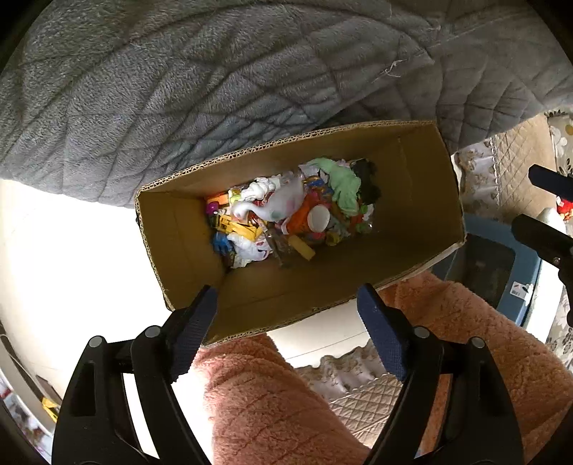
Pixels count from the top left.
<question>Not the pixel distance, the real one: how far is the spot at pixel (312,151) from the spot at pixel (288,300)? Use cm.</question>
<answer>20.7 centimeters.</answer>
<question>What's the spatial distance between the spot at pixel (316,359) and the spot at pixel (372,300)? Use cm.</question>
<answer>76.8 centimeters.</answer>
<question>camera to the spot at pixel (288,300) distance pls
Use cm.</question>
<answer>27.9 centimeters.</answer>
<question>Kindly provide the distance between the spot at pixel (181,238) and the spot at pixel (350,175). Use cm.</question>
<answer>32.6 centimeters.</answer>
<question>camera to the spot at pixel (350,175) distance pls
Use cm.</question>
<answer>41.4 centimeters.</answer>
